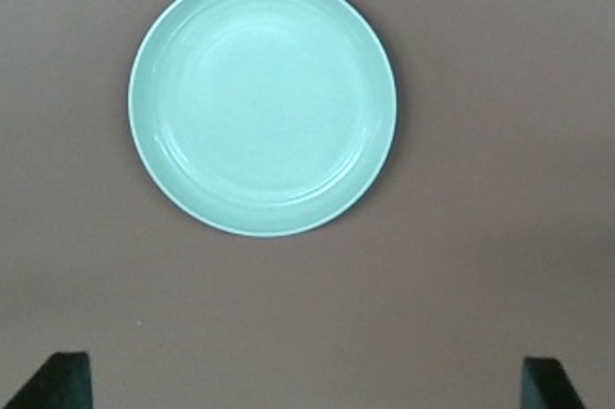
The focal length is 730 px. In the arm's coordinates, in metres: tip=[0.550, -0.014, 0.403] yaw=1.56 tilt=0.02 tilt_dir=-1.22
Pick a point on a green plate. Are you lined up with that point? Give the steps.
Green plate: at (263, 81)
Where the gripper would land: (353, 122)
Offset right in the picture ≈ -0.068 m
Offset up in the picture ≈ 0.031 m
Picture right, in the arm's axes = (cos(yaw), sin(yaw)) = (cos(1.56), sin(1.56)) = (0.011, 1.000)
Picture up, in the arm's axes = (-sin(yaw), cos(yaw)) = (-1.000, 0.011)
Move = offset right × picture right + offset up × picture up = -0.068 × (0.011, 1.000) + 0.031 × (-1.000, 0.011) = (-0.032, -0.068) m
Target = tip + move = (0.550, -0.014) + (-0.032, -0.068) = (0.518, -0.082) m
Length of the move = √((-0.032)² + (-0.068)²) = 0.075 m
Lined up (within 0.02 m)? 0.075 ≥ 0.02, so no
